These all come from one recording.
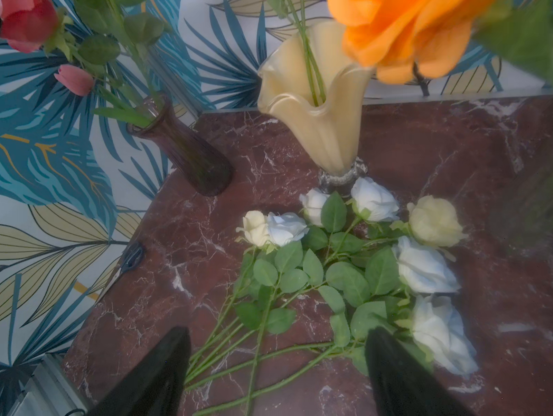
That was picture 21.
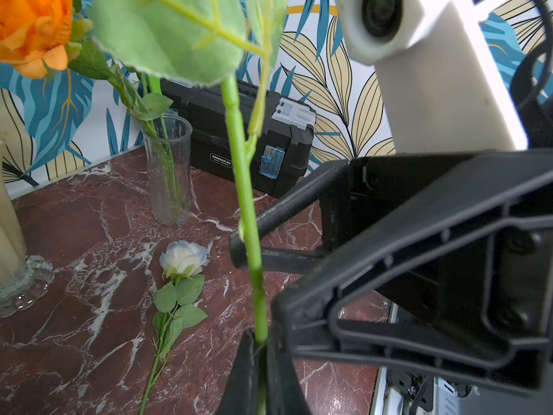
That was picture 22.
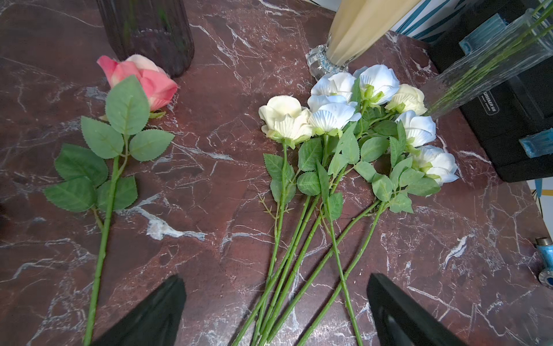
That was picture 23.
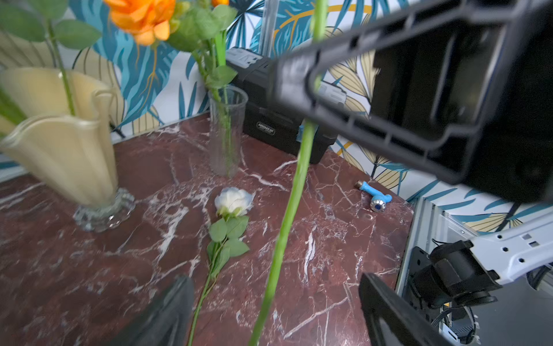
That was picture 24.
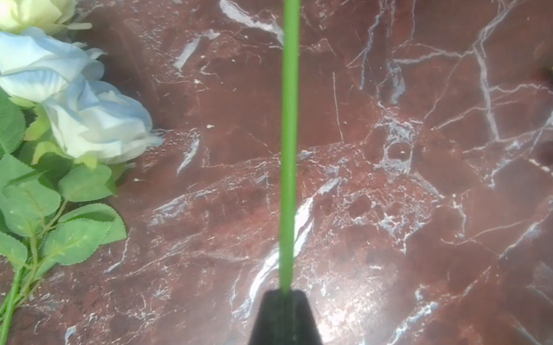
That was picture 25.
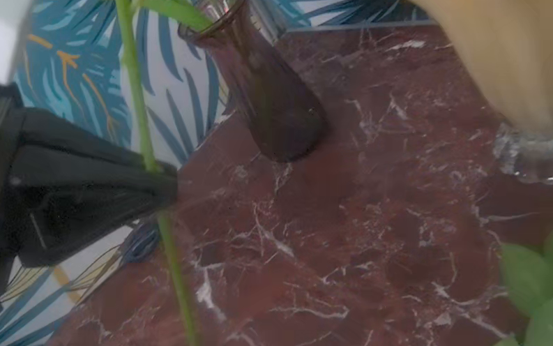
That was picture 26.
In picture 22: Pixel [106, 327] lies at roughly 331mm from the camera.
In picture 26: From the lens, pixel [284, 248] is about 558mm away.
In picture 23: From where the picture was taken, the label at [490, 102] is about 468mm away.
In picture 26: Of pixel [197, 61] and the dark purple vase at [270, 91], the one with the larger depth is pixel [197, 61].
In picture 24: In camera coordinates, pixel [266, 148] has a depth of 630mm.
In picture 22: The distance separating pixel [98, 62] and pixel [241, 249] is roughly 266mm.
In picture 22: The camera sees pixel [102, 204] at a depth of 464mm.
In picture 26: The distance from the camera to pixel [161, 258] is 661mm.
